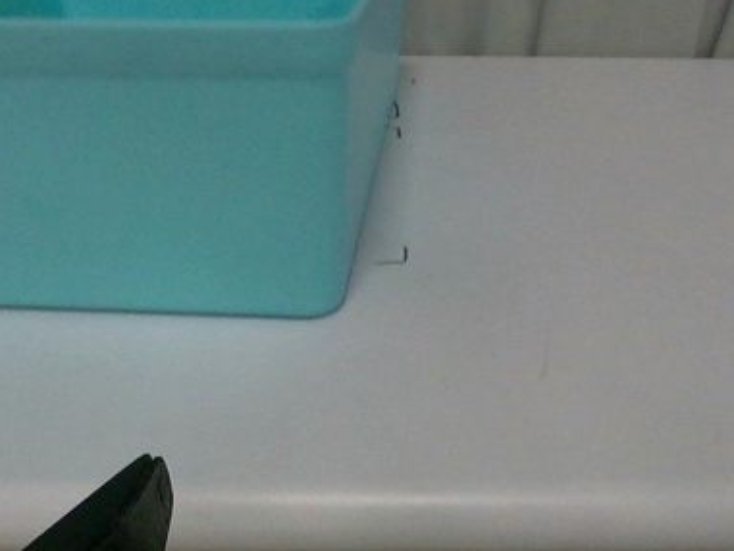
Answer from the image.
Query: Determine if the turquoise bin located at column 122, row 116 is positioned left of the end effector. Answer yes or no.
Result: Yes
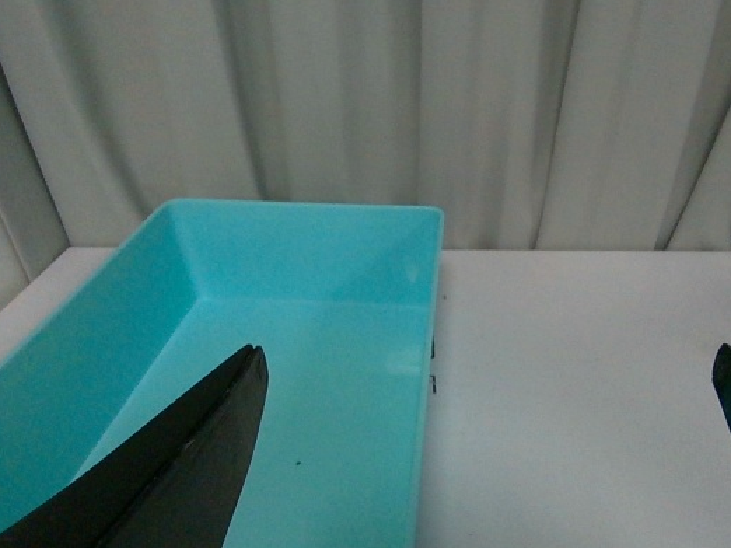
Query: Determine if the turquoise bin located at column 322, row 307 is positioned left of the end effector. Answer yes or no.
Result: Yes
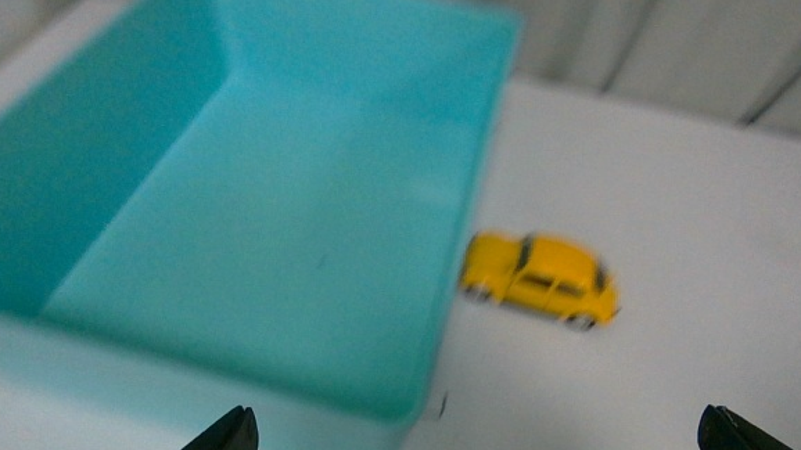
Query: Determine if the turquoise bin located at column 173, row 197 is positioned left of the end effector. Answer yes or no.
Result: Yes
